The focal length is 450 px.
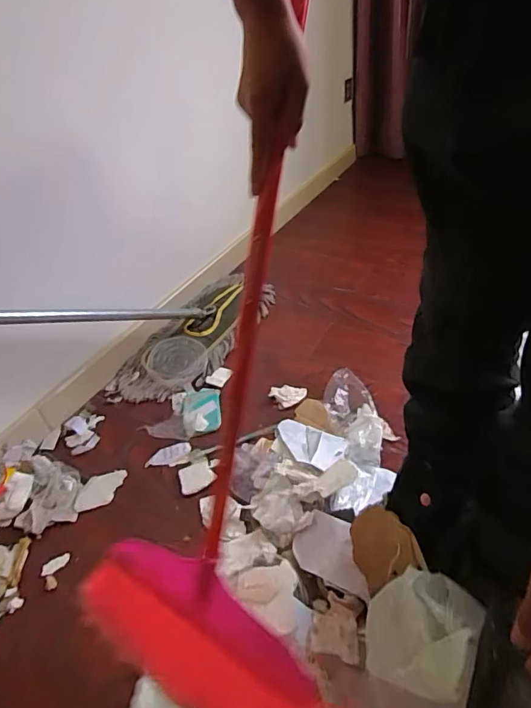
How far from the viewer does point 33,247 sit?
84.2 cm

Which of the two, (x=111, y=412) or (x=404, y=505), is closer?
(x=404, y=505)

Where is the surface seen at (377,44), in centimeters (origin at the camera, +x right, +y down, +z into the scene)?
(46.7, -128.6, 161.5)

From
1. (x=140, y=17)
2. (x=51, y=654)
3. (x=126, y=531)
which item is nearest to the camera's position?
(x=51, y=654)

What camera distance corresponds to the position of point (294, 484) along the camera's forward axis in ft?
2.552

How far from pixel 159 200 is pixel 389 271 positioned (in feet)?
2.129

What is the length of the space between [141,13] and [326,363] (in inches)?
35.50

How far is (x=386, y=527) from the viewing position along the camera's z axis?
646 mm

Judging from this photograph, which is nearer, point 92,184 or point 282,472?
point 282,472

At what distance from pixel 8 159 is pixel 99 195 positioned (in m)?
0.200

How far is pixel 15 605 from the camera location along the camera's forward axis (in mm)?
751

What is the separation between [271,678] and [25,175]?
0.857m

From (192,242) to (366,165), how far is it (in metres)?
1.228

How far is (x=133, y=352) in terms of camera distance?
3.552ft

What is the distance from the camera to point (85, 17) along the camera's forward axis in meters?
0.826

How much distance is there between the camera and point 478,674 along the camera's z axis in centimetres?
38.1

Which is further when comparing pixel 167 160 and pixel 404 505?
pixel 167 160

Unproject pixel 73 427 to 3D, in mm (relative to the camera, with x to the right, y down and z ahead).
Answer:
(-380, 127, 948)

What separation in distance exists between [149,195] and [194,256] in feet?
0.626

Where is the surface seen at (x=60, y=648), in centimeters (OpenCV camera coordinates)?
(-27.9, 38.7, 71.6)

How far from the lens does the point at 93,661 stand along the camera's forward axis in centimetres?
70.2

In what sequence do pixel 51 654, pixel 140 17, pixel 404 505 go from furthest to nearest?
pixel 140 17 > pixel 51 654 > pixel 404 505

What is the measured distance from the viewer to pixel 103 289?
0.974 m
